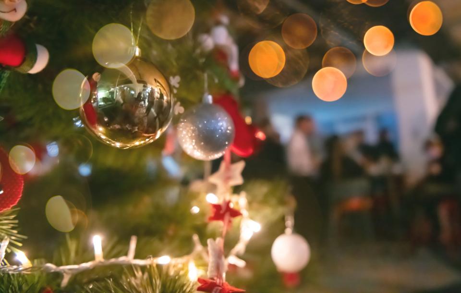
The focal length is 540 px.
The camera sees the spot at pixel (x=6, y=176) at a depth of 47 cm.
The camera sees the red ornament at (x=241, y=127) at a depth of 64 cm.
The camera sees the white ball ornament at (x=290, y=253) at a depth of 66 cm.
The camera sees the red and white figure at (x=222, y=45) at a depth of 67 cm.
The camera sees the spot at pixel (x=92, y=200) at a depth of 68 cm.
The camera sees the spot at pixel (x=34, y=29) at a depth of 53 cm.
